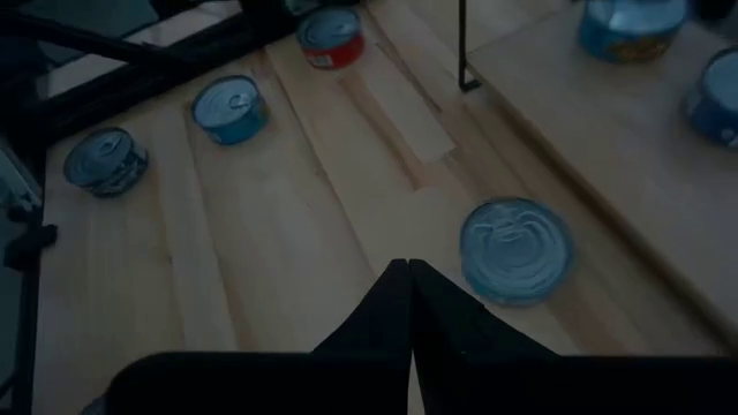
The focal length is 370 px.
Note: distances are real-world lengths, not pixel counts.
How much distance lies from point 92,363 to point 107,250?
12.3 cm

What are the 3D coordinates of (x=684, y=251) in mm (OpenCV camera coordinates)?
(220, 30, 259)

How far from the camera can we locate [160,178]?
1.492ft

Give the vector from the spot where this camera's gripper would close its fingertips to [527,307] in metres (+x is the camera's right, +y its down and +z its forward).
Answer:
(0.117, 0.061, 0.193)

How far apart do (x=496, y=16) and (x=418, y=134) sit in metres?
0.218

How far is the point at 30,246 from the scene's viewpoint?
16.81 inches

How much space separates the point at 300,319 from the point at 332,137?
0.209 meters

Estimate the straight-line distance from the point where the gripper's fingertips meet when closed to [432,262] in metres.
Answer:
0.234

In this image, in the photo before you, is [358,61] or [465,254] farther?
[358,61]

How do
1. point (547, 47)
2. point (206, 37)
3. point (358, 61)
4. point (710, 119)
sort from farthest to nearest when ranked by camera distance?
point (206, 37) → point (358, 61) → point (547, 47) → point (710, 119)

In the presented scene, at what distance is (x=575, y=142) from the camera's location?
320mm

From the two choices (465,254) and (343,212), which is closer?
(465,254)

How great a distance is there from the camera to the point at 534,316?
0.979 ft

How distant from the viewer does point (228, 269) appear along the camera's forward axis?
373 mm

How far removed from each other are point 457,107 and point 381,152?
0.102 m

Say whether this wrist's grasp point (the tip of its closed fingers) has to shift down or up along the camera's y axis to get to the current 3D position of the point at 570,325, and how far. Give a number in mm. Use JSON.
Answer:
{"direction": "down", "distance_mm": 72}

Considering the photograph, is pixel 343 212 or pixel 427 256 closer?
pixel 427 256

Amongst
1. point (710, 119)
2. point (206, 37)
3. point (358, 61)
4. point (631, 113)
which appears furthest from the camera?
point (206, 37)

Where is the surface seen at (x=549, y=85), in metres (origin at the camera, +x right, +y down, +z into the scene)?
(0.171, -0.119, 0.355)

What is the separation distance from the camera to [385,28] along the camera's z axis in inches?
20.42

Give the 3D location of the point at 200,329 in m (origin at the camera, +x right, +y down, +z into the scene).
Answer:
(-0.159, 0.111, 0.346)

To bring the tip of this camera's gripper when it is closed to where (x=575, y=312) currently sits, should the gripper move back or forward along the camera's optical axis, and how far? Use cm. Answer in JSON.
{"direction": "forward", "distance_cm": 18.5}

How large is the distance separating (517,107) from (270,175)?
0.880ft

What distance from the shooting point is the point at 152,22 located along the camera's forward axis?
0.643 meters

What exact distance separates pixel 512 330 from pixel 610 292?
290 mm

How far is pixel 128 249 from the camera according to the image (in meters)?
0.408

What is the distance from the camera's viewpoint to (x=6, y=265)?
427 mm
